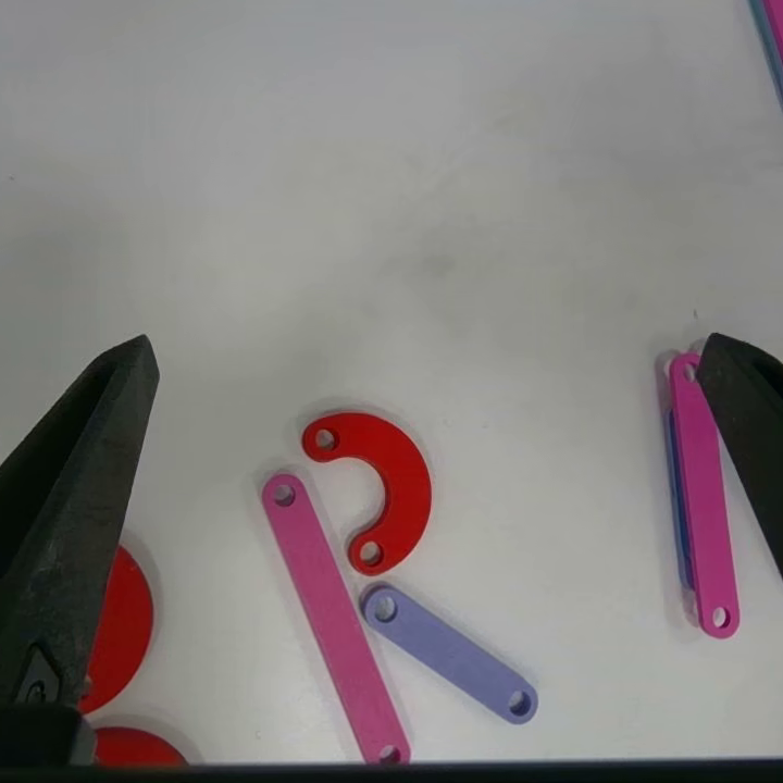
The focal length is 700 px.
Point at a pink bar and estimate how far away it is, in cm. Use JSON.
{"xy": [696, 431], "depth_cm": 32.6}
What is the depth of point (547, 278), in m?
0.33
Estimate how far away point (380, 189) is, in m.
0.32
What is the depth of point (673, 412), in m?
0.33
